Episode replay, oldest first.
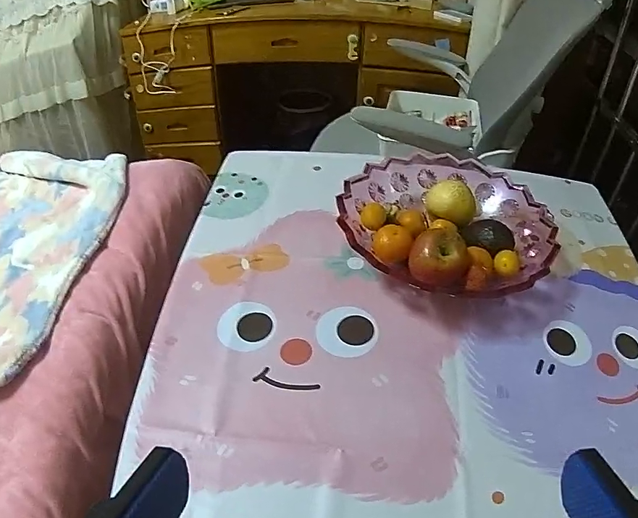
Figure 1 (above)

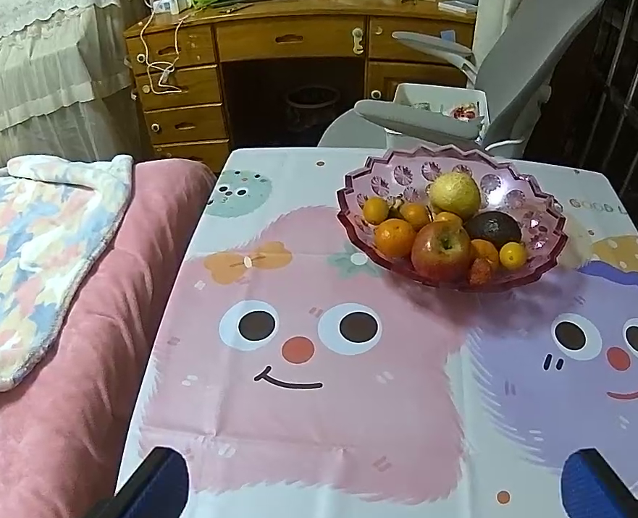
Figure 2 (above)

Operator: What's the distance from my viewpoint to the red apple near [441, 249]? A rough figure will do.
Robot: It's 44 cm away.
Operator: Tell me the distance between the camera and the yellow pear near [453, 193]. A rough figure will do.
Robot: Around 53 cm.
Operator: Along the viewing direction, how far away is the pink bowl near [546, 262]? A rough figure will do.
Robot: Maybe 43 cm.
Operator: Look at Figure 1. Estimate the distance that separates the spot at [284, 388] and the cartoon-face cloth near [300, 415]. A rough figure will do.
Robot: roughly 3 cm
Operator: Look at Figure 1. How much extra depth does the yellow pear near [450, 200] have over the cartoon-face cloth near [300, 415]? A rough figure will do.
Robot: It's 13 cm farther away.
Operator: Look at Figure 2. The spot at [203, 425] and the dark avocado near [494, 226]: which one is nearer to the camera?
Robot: The spot at [203, 425] is nearer the lens.
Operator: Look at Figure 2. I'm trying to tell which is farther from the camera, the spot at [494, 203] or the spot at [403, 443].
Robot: The spot at [494, 203] is the more distant one.
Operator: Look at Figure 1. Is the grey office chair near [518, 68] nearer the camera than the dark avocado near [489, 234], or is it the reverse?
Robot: Going with the dark avocado.
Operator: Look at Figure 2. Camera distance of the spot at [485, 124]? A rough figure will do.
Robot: 97 cm or so.
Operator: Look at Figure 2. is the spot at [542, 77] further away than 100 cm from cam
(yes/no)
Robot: No
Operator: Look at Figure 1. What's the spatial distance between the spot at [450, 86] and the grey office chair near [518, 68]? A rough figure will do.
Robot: I get 57 cm.
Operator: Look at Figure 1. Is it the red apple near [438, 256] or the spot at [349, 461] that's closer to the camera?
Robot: The spot at [349, 461] is the nearer one.
